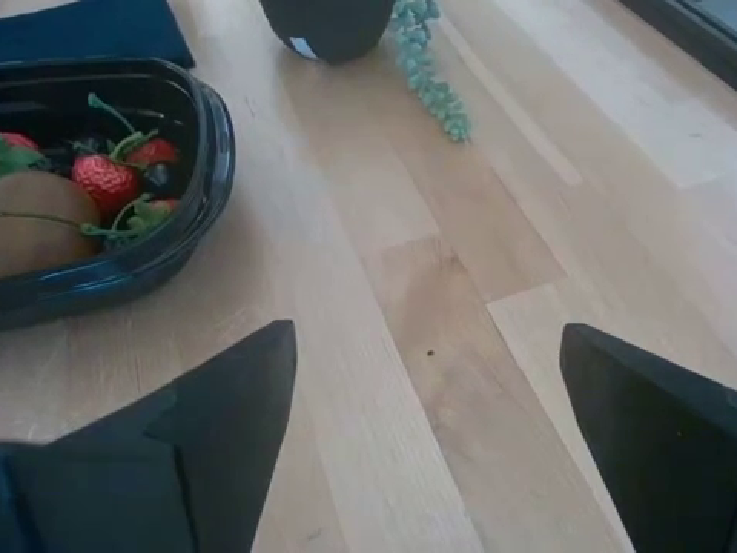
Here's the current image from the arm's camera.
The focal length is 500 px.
Q1. Tell me whether the spot at pixel [247, 226] is closer to the camera than the brown kiwi-like fruit at [22, 223]. Answer yes or no.
A1. No

Q2. Tell me how far into the scene the spot at pixel [541, 315] sits, measured from the camera.
A2. ~23.2 cm

Q3. What's the depth to the spot at pixel [459, 142]?
A3. ~30.1 cm

Q4. which is deeper the spot at pixel [217, 114] or the spot at pixel [410, 23]
A4. The spot at pixel [410, 23]

